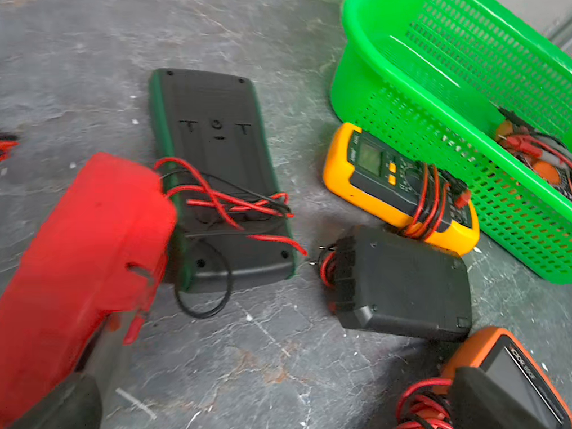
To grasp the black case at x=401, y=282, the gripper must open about 6.4 centimetres.
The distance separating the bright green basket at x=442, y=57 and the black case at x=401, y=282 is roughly 34.9 centimetres.
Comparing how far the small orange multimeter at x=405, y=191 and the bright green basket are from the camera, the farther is the bright green basket.
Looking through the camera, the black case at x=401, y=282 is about 26.2 centimetres away.
